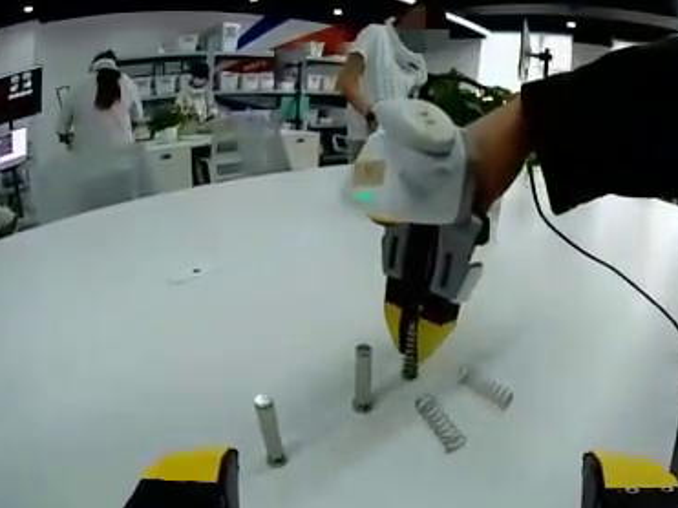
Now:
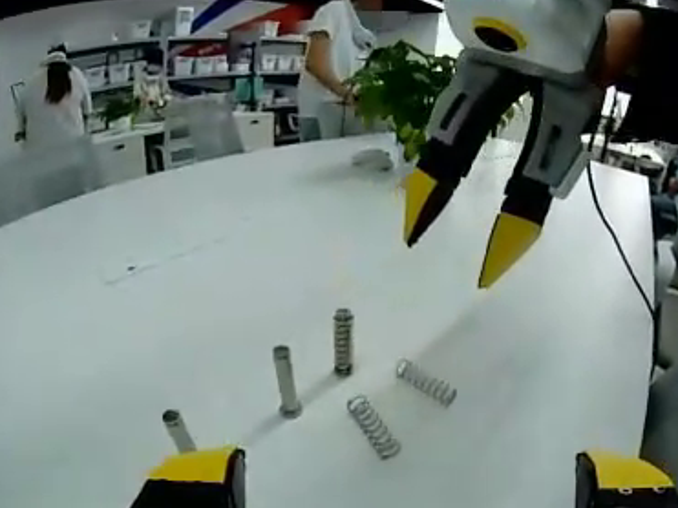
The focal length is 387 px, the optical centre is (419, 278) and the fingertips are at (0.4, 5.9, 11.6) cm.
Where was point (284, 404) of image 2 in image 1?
[357, 399]
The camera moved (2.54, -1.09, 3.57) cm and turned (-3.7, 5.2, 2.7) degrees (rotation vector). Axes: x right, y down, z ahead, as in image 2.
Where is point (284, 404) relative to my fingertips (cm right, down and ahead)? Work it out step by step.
Match in image 1: (357, 399)
Lens distortion: too large to triangulate
Depth ≈ 25.3 cm
Right of the camera ≈ -9.6 cm
Down from the camera ≈ 9.0 cm
Offset = (right, down, depth) − fingertips = (-9.6, 9.0, 25.3) − (0.4, 5.9, 11.6) = (-10.0, 3.1, 13.7) cm
Between the fingers? no
